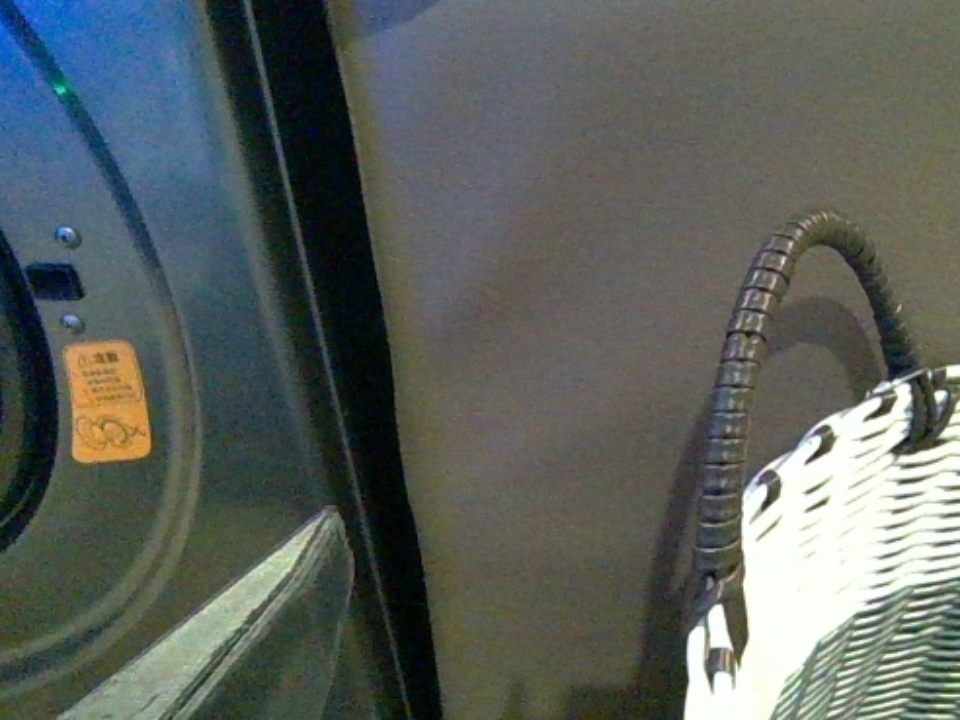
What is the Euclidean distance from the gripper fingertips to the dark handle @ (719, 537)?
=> Estimated at 4 inches.
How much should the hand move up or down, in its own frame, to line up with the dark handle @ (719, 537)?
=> The gripper's vertical error to the dark handle @ (719, 537), expressed in its own frame, is 3 inches down.
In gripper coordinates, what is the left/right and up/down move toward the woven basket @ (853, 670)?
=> In gripper coordinates, pointing the fingers straight at the woven basket @ (853, 670) calls for a shift of 5 inches right and 9 inches down.
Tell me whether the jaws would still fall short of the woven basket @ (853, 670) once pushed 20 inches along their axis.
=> No
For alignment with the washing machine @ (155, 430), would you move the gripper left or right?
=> Left for the washing machine @ (155, 430).
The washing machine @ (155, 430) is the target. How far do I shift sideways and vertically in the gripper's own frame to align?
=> Move the gripper 8 inches left and 5 inches down.
